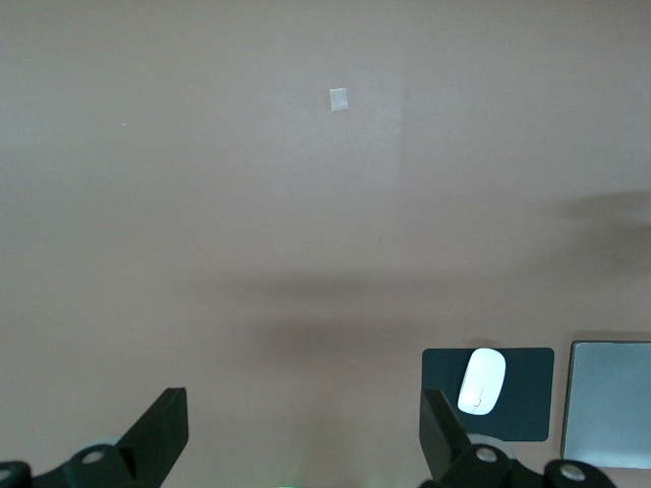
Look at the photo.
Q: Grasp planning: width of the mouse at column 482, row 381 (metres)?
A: About 0.061 metres.
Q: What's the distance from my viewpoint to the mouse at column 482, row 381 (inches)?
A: About 24.1 inches.
